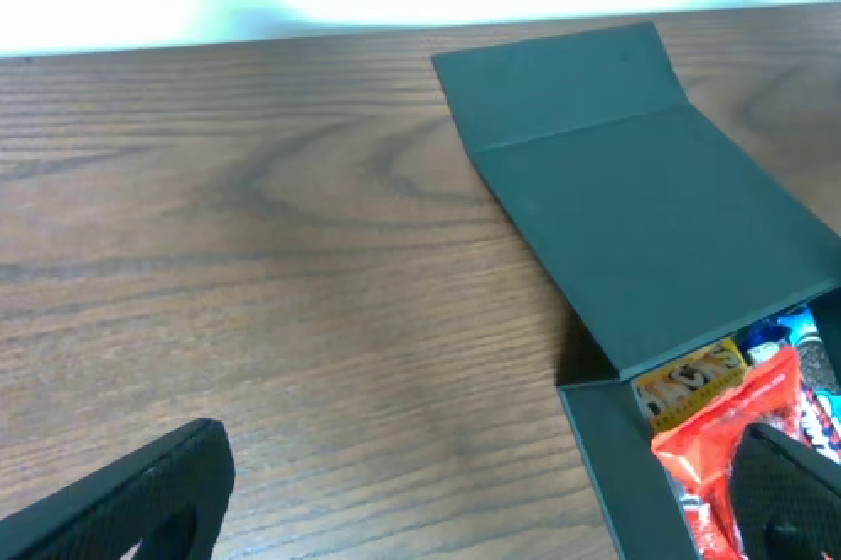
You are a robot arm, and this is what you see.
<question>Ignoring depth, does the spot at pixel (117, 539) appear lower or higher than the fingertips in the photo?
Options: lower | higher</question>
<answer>lower</answer>
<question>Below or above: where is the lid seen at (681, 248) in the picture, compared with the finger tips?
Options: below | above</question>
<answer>above</answer>
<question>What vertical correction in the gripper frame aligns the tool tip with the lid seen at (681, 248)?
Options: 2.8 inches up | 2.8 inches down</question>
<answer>2.8 inches down</answer>
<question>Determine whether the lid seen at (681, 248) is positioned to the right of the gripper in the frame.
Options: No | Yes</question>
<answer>Yes</answer>
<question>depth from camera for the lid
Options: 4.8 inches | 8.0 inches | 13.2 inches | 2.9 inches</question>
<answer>13.2 inches</answer>
